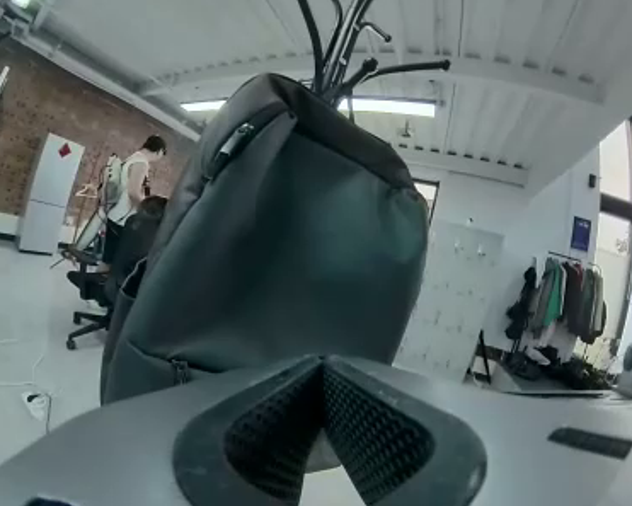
Say the depth of pixel <363, 322>.
a. 20 inches
b. 10 inches
b
Say the depth of pixel <304, 207>.
a. 10 inches
b. 5 inches
a
Say the depth of pixel <254, 23>.
a. 32 inches
b. 67 inches
b
Say the depth of pixel <518, 334>.
a. 60 inches
b. 102 inches
b
Say the depth of pixel <189, 178>.
a. 3 inches
b. 7 inches
b
Say the depth of pixel <247, 237>.
a. 1 inch
b. 4 inches
c. 2 inches
d. 8 inches
d
How far back from the lens is pixel <425, 121>?
a. 103 inches
b. 55 inches
a
